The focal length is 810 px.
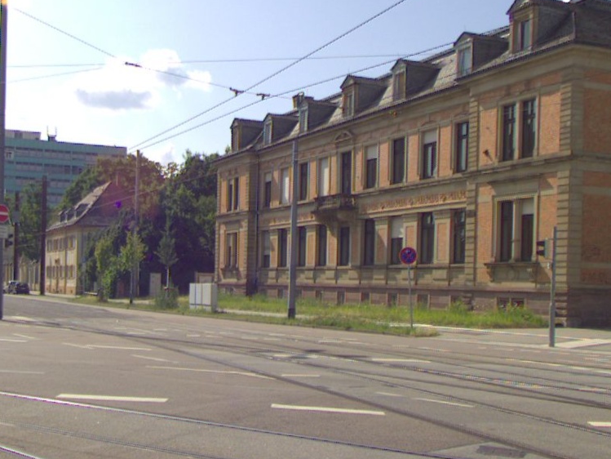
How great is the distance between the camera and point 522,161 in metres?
36.5

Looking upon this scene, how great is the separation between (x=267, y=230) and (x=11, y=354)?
1786 inches

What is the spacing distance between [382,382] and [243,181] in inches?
1933

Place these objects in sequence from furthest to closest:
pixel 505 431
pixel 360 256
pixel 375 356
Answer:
pixel 360 256, pixel 375 356, pixel 505 431

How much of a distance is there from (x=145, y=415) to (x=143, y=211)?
212ft

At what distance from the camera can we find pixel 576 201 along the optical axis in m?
34.3

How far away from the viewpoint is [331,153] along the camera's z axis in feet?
170

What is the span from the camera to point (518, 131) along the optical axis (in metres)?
39.1

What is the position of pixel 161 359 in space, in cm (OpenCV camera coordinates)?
(-272, 236, 1500)

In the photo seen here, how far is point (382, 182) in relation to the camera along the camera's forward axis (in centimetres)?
4691

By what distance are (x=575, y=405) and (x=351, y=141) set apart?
130 ft

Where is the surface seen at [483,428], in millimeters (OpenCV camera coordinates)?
(1857, 2054, 8983)

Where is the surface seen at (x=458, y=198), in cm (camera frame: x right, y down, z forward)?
(723, -134, 4130)

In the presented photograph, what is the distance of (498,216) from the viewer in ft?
124

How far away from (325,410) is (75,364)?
17.4 ft

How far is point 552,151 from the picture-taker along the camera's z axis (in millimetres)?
35380

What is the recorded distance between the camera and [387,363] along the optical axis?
16311mm

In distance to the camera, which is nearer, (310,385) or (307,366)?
(310,385)

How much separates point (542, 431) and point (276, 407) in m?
2.88

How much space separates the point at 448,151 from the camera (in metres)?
42.2

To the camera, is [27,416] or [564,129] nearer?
[27,416]

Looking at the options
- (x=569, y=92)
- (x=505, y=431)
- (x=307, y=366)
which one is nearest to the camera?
(x=505, y=431)

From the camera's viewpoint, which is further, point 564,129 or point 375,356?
point 564,129
